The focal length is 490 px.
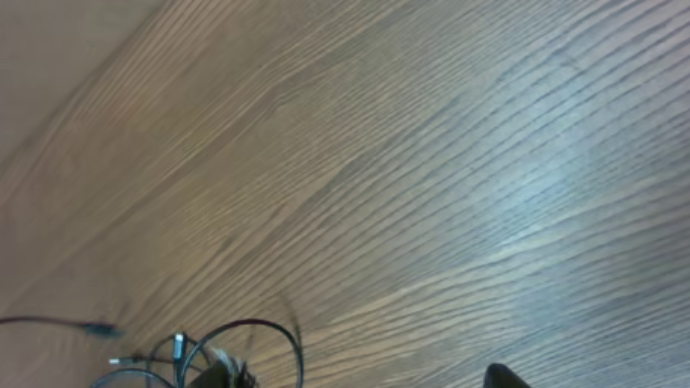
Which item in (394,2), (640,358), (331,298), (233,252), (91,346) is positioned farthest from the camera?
(91,346)

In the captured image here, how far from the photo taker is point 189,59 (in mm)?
522

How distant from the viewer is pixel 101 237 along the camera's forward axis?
0.604m

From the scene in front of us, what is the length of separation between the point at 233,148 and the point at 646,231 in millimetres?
372

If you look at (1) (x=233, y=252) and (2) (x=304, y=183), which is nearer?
(2) (x=304, y=183)

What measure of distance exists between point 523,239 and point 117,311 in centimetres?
48.4

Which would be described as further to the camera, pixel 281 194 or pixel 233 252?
pixel 233 252

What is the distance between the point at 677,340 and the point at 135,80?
570 millimetres

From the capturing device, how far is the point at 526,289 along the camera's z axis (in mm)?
372

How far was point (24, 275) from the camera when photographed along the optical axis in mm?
686

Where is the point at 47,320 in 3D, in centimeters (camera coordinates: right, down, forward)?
(-39.7, 17.0, 66.8)

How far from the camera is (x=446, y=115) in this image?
15.56 inches

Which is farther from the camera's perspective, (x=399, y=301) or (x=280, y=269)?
(x=280, y=269)

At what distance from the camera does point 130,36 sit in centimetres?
56.1

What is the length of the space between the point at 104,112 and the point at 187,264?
0.210m

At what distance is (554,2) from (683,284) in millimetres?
220

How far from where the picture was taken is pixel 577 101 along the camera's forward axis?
34.8 cm

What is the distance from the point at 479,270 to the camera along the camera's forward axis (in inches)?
15.31

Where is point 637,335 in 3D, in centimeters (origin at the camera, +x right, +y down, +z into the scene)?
(21.1, 10.2, 33.6)

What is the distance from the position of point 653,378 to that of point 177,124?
1.616 ft

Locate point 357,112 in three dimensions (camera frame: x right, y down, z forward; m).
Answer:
(0.011, -0.071, 0.433)

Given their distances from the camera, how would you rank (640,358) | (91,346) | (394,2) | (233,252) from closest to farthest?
(640,358), (394,2), (233,252), (91,346)

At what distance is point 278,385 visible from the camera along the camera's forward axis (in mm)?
492
